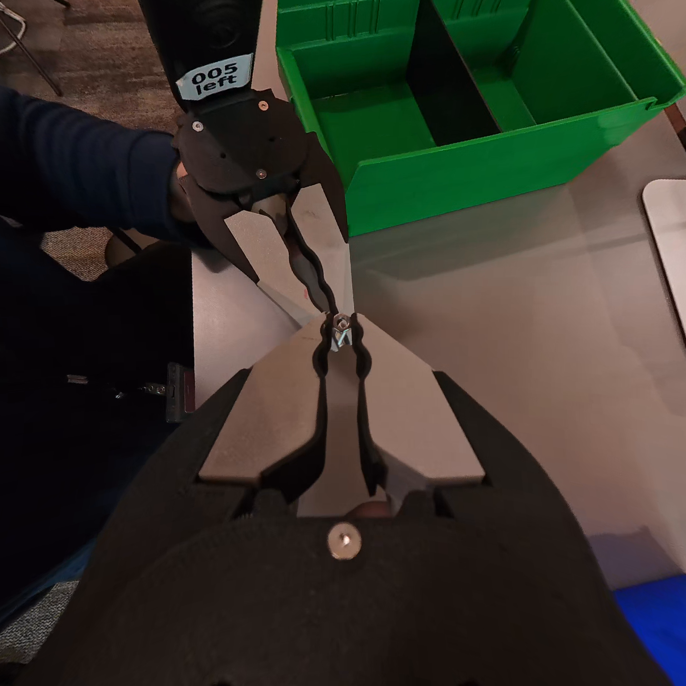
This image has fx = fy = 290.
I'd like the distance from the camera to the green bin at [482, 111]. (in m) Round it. 0.25 m
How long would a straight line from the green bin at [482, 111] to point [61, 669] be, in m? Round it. 0.36 m
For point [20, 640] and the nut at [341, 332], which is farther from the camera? point [20, 640]
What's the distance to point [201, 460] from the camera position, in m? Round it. 0.07 m
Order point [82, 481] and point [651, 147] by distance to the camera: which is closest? point [82, 481]
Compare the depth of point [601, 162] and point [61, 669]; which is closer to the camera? point [61, 669]
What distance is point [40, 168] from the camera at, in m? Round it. 0.25 m
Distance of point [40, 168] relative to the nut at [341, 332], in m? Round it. 0.31 m
